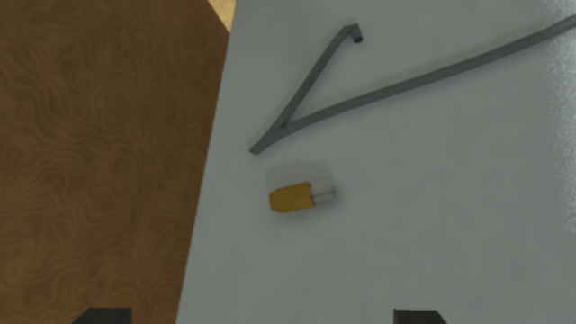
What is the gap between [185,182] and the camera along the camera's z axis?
929 mm

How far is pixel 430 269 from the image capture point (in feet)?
0.725

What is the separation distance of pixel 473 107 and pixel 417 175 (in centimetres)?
5.3

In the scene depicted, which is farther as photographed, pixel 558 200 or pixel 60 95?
pixel 60 95

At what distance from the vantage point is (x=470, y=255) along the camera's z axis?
0.715 feet

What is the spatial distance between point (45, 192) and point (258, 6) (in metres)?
0.442

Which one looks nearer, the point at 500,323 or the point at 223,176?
the point at 500,323

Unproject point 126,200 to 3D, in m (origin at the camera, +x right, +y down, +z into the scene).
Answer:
(-0.289, 0.068, 0.741)

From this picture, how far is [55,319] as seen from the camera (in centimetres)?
59.8

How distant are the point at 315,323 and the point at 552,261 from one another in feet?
0.410

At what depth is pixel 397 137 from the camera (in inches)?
9.91

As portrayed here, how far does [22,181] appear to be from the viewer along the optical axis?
0.547 meters

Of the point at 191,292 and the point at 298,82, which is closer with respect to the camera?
the point at 191,292

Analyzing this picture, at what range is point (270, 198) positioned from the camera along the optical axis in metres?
0.249

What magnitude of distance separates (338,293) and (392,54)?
0.156m

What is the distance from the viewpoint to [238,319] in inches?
9.49

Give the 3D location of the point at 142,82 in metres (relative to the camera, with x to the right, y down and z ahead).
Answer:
(-0.274, -0.150, 0.781)

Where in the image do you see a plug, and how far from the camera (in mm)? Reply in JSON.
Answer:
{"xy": [303, 195], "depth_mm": 242}
